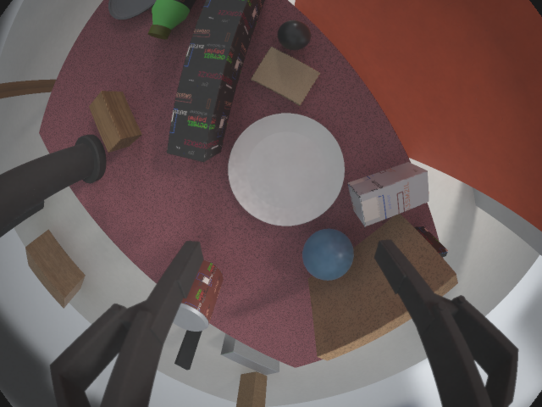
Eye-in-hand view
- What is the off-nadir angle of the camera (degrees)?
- About 24°
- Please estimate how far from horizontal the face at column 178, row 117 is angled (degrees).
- About 0°
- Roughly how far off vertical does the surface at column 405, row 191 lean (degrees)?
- About 90°
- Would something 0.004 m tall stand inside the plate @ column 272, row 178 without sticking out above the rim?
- Yes
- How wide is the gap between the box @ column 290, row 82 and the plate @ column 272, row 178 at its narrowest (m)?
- About 0.012 m
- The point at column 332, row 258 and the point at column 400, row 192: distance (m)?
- About 0.122 m
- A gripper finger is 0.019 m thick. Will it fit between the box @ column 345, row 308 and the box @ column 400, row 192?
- Yes
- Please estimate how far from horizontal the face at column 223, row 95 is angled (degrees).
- About 90°
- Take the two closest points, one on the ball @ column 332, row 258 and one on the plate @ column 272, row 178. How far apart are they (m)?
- About 0.018 m
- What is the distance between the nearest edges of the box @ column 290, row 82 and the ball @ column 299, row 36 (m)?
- About 0.007 m
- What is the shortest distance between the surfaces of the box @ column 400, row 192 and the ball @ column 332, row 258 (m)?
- About 0.029 m
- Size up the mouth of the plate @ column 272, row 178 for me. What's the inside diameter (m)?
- About 0.151 m
